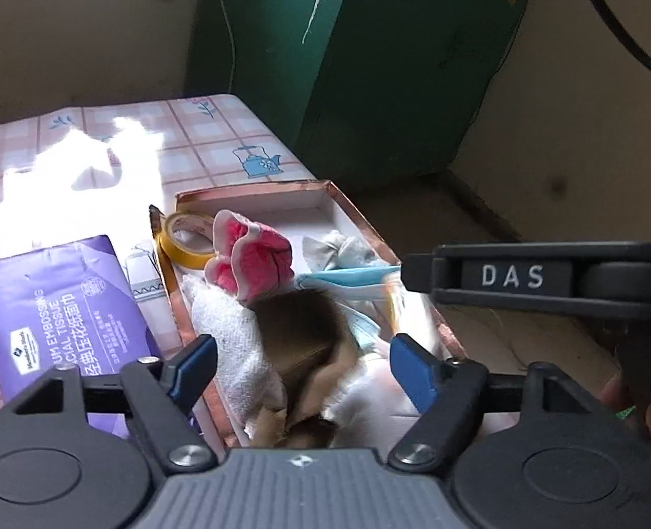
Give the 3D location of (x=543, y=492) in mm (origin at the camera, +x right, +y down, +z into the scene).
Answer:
(36, 37, 47)

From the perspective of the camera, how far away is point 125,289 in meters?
0.200

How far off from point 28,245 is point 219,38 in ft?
2.690

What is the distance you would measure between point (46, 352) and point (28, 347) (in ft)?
0.036

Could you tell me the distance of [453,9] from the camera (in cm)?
71.8

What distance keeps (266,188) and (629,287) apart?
0.335 metres

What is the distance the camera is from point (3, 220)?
0.875 ft

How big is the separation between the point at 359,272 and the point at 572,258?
0.217 m

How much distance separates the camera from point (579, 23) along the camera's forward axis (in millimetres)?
794

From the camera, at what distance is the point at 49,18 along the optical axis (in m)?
0.617

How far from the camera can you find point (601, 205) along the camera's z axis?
0.985 m

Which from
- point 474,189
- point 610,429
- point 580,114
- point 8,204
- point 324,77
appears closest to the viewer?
point 610,429

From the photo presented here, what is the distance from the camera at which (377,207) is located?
3.996ft

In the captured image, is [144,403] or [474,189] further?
[474,189]

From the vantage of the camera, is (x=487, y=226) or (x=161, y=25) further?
(x=487, y=226)

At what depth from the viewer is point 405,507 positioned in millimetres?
49

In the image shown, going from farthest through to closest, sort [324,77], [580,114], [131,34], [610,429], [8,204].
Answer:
[580,114]
[131,34]
[324,77]
[8,204]
[610,429]

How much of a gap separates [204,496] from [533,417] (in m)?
0.066

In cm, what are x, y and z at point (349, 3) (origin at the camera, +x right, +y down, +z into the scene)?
(4.8, -45.8, 56.2)

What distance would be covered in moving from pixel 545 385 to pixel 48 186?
425 millimetres

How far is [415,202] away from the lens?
1.313 m

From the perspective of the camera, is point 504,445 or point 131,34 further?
point 131,34

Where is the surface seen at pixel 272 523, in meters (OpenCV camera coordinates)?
(-0.007, 0.038, 0.046)
